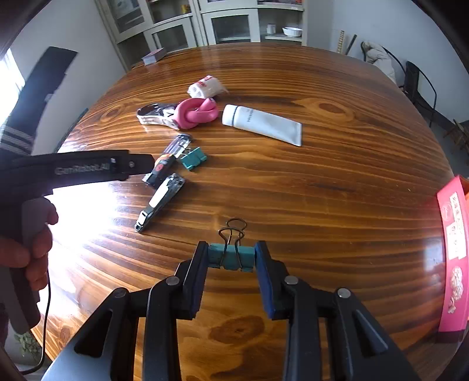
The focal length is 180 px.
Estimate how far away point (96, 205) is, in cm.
20.0
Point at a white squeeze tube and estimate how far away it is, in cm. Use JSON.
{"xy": [243, 118], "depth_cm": 20.0}
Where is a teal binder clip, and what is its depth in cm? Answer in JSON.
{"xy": [193, 159], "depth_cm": 19.7}
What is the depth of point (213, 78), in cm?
24.1
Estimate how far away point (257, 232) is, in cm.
15.9
